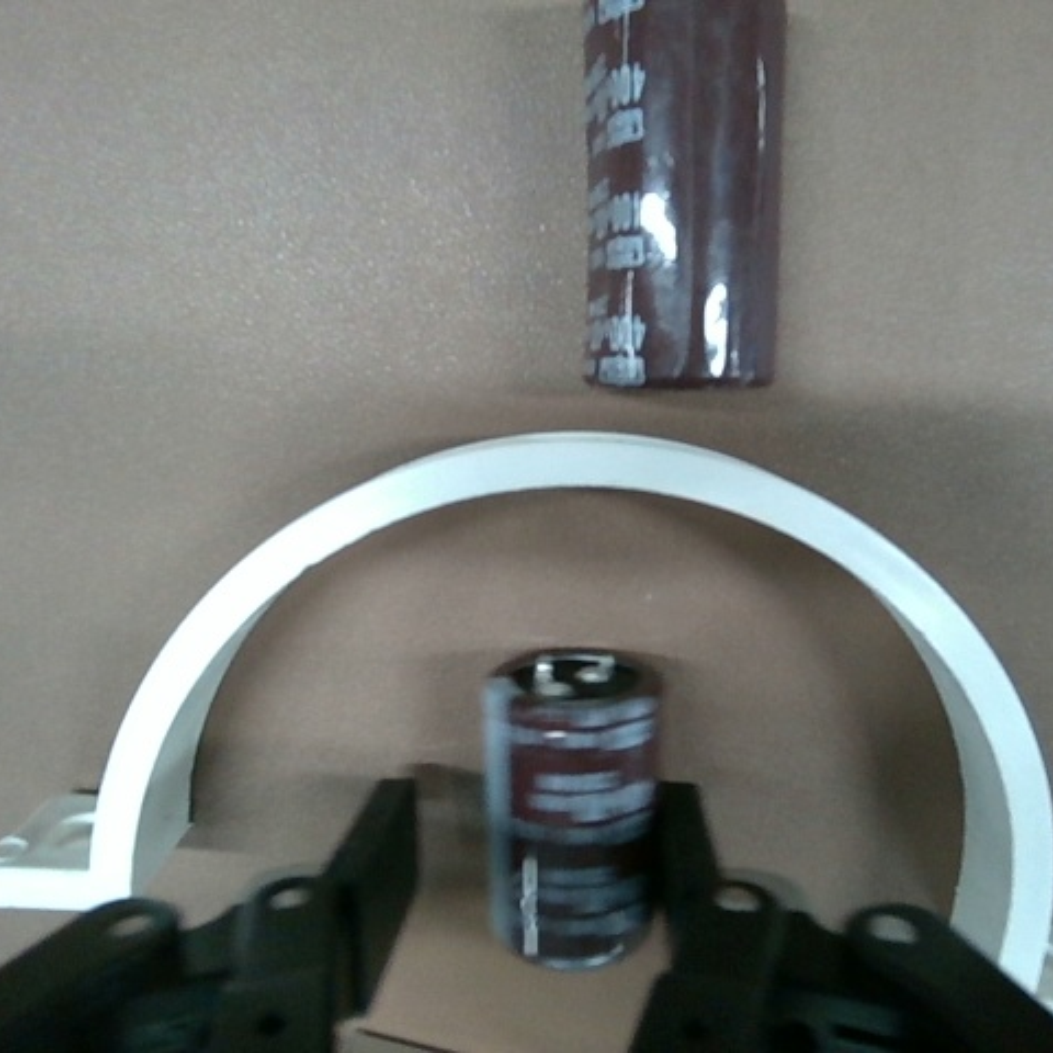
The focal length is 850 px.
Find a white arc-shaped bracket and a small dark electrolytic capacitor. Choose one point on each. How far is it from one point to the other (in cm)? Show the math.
White arc-shaped bracket: pixel (604, 466), depth ≈ 12.6 cm
Small dark electrolytic capacitor: pixel (573, 801), depth ≈ 13.2 cm
Difference across the image ≈ 5.2 cm
Depth difference = 13.2 − 12.6 = 0.6 cm
Straight-line distance = √(difference across the image² + depth difference²) = √(5.2² + 0.6²) = 5.2 cm
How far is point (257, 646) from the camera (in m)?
0.157
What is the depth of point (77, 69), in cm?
13.8
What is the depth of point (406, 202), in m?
0.142
